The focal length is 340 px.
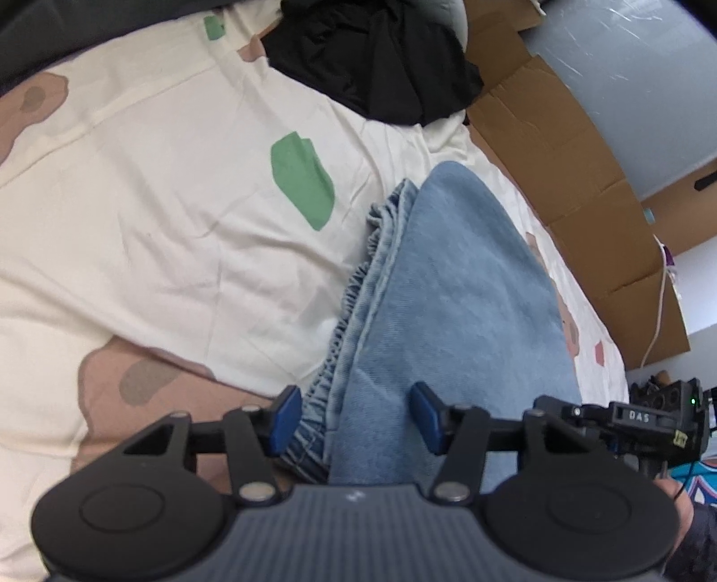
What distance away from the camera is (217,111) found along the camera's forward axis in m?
0.20

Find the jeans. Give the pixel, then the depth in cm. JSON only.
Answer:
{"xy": [453, 313], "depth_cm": 20.8}

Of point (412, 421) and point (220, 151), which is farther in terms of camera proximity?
point (220, 151)

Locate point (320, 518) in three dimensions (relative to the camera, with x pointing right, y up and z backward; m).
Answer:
(-0.007, -0.040, -0.056)

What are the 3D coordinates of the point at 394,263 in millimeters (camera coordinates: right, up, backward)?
(22, 29, -199)

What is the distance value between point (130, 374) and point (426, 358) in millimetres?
154

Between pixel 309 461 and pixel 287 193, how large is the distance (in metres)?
0.17

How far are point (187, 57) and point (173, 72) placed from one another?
2.9cm

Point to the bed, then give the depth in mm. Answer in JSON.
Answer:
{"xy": [147, 215], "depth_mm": 159}

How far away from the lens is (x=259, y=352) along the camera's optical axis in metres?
0.18

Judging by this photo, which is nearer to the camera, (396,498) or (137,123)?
(396,498)

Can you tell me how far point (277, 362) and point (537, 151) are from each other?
0.66 metres

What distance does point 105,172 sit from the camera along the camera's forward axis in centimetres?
15.0

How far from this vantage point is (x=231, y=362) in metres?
0.17

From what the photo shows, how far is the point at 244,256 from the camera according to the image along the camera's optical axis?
0.18 metres

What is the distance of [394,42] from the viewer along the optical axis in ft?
0.95

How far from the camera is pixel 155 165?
168mm

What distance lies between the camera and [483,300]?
0.23 metres

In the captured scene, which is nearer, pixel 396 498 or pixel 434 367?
pixel 396 498
